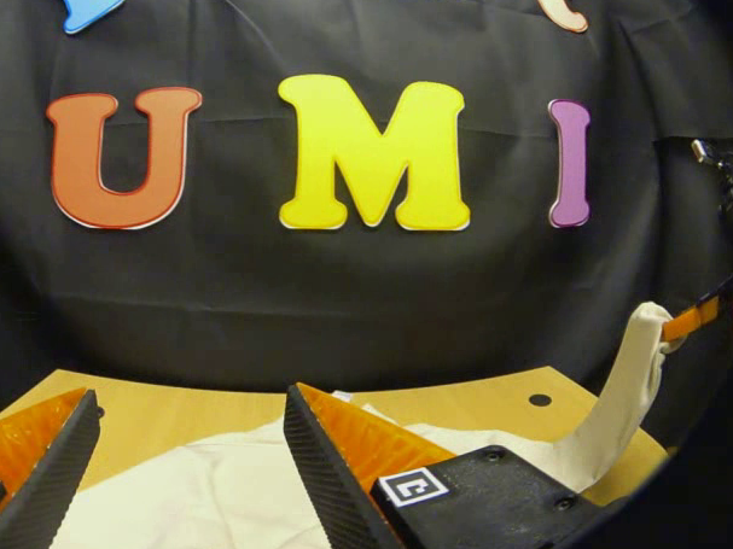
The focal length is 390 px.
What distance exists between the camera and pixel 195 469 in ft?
1.27

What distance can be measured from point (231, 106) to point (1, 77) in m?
0.48

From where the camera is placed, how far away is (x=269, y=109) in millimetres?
572

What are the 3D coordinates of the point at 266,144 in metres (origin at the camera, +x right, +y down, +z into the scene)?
(-0.152, -0.240, 0.578)

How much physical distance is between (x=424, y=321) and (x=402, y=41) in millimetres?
581

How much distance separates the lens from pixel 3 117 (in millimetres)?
409

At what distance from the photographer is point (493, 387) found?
0.72 meters

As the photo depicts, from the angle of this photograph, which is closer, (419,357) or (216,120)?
(216,120)

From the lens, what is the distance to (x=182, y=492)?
1.127 ft

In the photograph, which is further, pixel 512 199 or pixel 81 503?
pixel 512 199

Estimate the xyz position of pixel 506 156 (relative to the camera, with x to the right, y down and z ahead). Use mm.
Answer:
(288, -232, 682)

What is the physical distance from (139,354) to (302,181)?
0.46 m

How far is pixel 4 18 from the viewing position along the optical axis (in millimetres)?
344

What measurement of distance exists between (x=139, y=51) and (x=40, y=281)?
0.54 m

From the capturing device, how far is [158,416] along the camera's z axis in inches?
19.32

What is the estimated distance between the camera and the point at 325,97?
582 mm
